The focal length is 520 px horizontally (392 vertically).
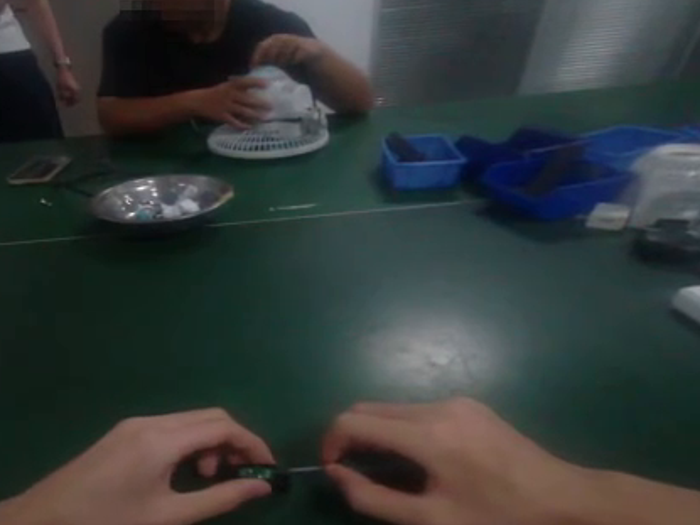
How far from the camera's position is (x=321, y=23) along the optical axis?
3568 millimetres

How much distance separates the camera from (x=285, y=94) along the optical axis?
3.047 feet

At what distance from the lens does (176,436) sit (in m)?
0.269

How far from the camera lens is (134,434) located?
0.261 meters

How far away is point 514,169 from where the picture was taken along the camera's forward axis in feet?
2.466

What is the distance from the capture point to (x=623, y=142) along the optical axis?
2.843 feet

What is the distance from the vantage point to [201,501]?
0.260 metres

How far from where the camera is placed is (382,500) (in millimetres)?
270
